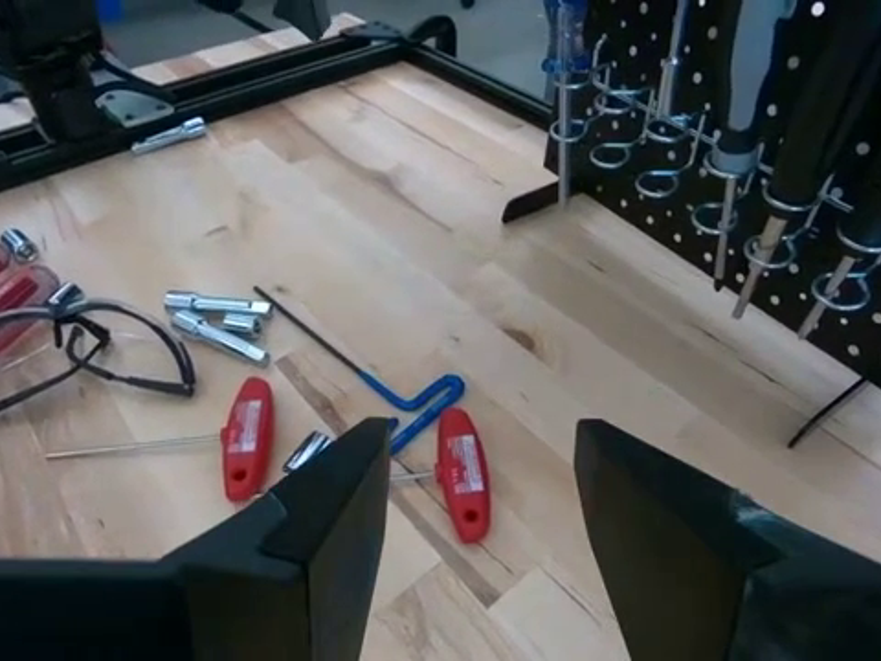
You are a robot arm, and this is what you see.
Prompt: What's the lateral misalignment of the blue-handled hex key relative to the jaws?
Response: 0.1 centimeters left

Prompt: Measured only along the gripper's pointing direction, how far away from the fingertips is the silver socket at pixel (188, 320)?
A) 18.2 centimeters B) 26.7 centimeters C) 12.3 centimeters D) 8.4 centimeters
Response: B

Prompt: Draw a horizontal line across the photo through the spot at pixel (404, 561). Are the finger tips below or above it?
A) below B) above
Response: B

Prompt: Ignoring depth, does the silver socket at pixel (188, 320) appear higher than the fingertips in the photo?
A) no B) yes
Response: B

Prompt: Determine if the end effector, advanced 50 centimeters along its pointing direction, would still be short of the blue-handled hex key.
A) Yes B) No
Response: B

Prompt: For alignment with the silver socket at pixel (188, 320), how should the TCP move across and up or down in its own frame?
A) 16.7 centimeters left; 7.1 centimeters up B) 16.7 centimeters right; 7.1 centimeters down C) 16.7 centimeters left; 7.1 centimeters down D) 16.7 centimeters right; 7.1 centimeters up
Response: C

